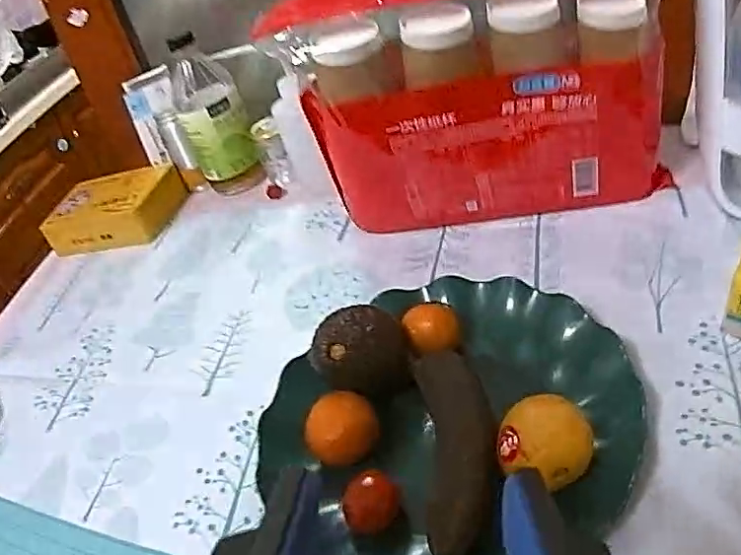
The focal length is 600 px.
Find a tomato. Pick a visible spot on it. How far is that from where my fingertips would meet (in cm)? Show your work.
Where the fingertips would meet: at (414, 491), depth ~ 12.9 cm
Tomato: at (370, 504), depth ~ 32.4 cm
Forward = object depth - fingertip depth = 32.4 - 12.9 = 19.5 cm
Right of the fingertips ~ -2.3 cm
Down from the fingertips ~ 6.3 cm
Straight-line distance = sqrt(forward**2 + right**2 + down**2) = sqrt(19.5**2 + (-2.3)**2 + 6.3**2) = 20.6 cm
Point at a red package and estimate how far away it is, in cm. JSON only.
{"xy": [469, 95], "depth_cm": 42.3}
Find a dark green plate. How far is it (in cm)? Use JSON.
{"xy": [524, 339], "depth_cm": 40.6}
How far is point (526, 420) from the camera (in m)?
0.313
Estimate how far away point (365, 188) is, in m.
0.501
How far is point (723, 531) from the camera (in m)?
0.288
